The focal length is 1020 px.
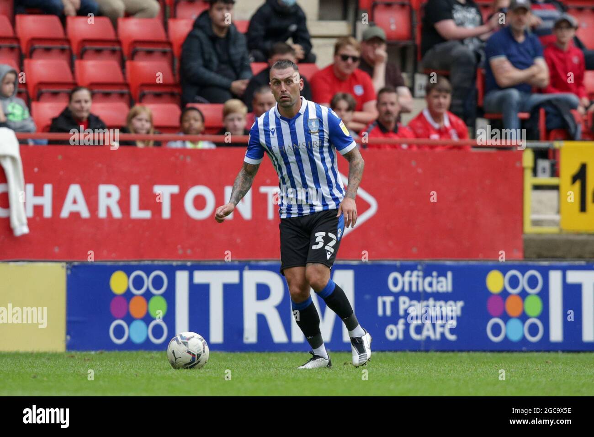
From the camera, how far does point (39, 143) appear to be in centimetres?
1069

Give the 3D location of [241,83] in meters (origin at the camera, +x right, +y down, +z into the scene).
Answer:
(-0.67, -1.61, 12.23)

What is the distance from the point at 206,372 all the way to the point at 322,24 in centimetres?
833

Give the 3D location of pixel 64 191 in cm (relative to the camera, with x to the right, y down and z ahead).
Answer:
(-227, -27, 999)

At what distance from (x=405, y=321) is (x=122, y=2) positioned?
6564 mm

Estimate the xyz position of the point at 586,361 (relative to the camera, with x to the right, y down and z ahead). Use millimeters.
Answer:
(2560, 1269, 9039)

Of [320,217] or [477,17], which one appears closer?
[320,217]

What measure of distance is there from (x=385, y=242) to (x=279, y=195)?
281 cm

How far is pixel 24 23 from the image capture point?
1330 cm

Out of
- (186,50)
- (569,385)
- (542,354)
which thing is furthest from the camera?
(186,50)

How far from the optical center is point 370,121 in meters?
12.1

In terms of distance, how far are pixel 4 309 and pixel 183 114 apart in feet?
9.29

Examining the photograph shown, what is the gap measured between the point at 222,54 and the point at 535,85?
389cm

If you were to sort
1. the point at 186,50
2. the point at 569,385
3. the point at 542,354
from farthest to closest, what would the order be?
the point at 186,50 → the point at 542,354 → the point at 569,385

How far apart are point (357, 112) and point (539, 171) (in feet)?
7.34

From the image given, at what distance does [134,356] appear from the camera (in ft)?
30.2

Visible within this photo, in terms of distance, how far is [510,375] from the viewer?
7.54 meters

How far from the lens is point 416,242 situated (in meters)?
10.5

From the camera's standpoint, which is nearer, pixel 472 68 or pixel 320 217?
pixel 320 217

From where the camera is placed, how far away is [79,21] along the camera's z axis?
44.4 ft

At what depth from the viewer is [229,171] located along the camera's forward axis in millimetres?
10234

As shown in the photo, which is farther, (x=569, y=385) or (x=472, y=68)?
(x=472, y=68)

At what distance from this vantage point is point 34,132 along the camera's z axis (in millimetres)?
10352
